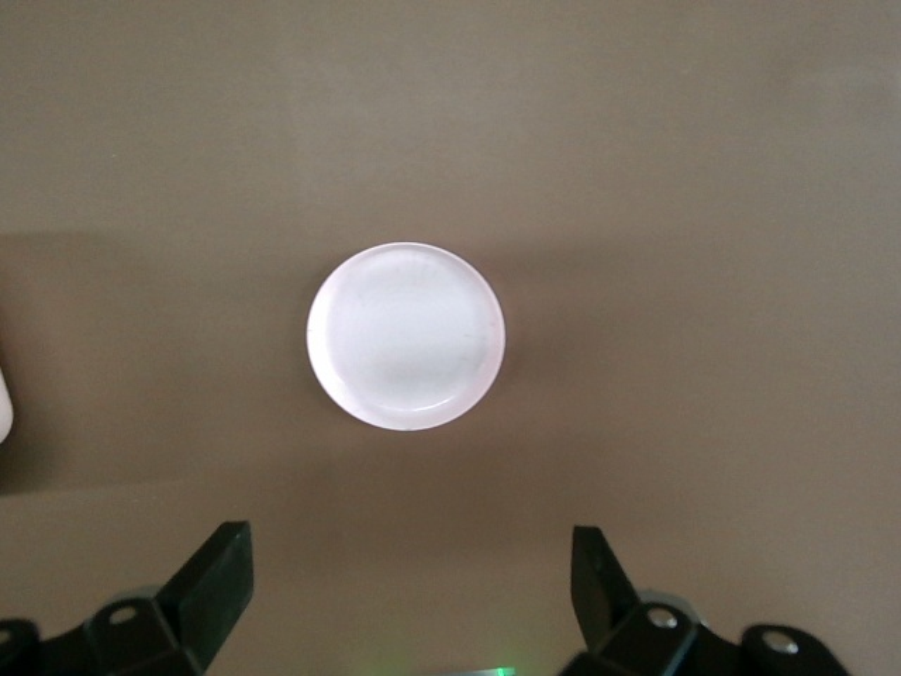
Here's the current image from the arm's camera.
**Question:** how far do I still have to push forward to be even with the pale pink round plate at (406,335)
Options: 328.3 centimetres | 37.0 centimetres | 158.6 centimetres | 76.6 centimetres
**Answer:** 37.0 centimetres

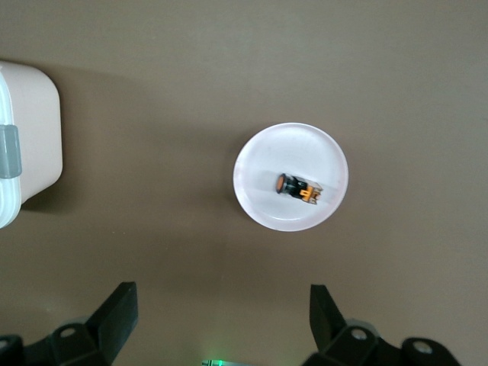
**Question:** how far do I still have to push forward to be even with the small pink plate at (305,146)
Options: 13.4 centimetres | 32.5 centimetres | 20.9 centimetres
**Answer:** 32.5 centimetres

